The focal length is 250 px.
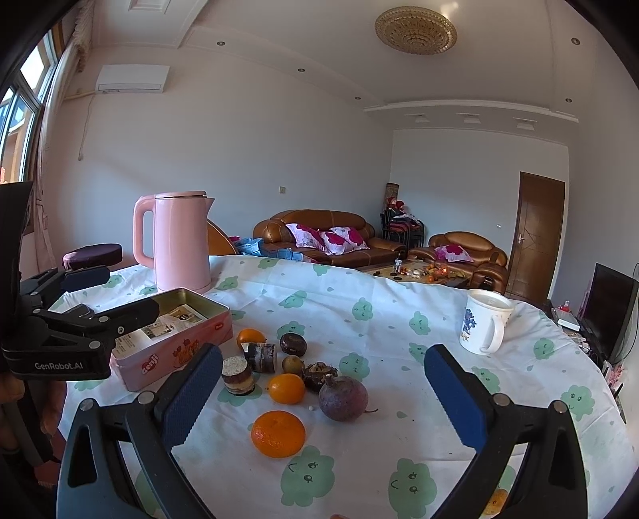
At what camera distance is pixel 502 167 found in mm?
3025

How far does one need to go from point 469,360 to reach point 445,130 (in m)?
4.785

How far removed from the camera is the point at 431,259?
3206 mm

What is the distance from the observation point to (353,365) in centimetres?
32.3

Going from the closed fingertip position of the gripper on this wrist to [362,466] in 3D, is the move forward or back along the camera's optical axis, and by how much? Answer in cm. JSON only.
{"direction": "forward", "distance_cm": 3.9}

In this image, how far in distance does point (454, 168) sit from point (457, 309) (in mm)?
4284

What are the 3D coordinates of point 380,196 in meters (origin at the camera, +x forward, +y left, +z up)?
(4.527, -1.138, 1.537)

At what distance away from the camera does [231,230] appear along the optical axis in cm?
267.2

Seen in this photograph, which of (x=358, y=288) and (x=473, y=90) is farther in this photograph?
(x=473, y=90)

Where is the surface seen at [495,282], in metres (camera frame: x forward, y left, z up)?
(2.646, -2.266, -0.104)

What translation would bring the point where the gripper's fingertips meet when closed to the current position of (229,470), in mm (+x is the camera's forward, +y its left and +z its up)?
(18, 80, -130)

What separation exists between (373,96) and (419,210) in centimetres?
225.8

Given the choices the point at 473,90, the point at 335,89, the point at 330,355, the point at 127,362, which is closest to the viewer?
the point at 127,362

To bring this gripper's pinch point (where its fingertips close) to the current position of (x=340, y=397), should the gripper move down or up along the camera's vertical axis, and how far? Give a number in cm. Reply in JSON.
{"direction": "down", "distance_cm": 7.9}

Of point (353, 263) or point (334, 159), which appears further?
point (334, 159)

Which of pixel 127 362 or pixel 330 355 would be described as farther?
pixel 330 355

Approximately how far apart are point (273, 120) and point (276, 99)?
1.072 ft

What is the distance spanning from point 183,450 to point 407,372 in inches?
11.46

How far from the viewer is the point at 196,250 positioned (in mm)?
479

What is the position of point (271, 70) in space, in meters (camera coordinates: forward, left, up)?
(2.319, 0.663, 2.678)

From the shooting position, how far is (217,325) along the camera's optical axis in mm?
327

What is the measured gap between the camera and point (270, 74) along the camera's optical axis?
92.10 inches

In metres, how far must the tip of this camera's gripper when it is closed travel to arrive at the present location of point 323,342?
0.256

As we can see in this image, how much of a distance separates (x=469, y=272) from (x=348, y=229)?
171.5 cm

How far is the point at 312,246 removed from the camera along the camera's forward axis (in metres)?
2.598

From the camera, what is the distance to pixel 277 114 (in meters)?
2.641

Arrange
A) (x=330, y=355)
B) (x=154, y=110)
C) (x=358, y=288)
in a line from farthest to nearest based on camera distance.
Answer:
(x=154, y=110), (x=358, y=288), (x=330, y=355)
